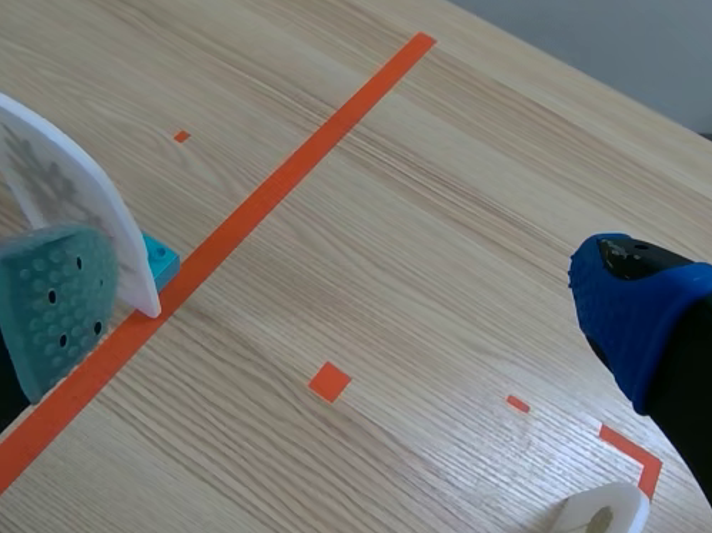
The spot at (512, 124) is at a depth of 471 millimeters.
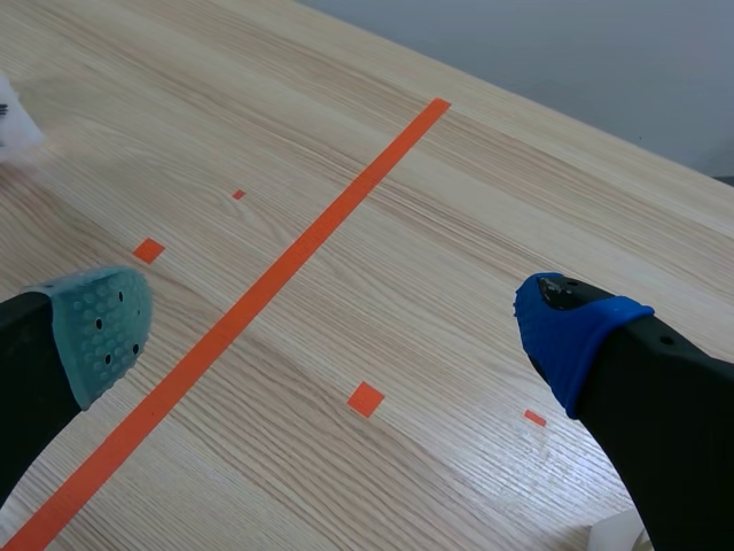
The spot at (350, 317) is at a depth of 346 millimeters.
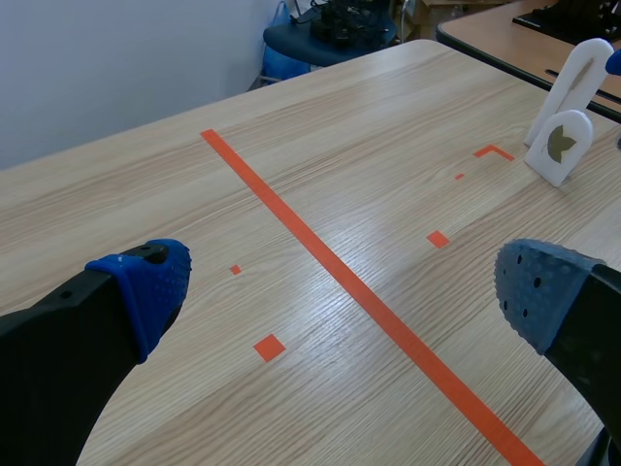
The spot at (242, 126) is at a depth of 539 millimeters.
